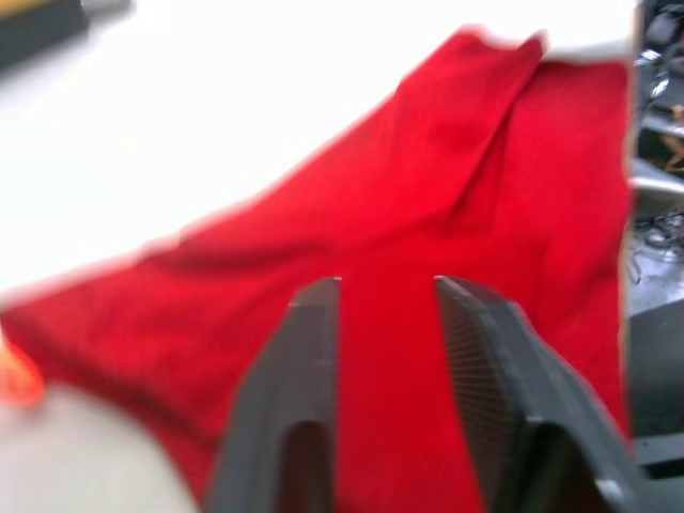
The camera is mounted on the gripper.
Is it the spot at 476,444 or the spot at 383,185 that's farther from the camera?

It would be the spot at 383,185.

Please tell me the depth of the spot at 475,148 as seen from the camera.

Maybe 256 mm.

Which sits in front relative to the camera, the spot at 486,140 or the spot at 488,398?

The spot at 488,398 sits closer.

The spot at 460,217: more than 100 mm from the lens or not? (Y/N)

Y.

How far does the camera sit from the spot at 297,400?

Depth: 60 mm.

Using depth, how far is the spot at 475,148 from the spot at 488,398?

I'd say 216 mm.

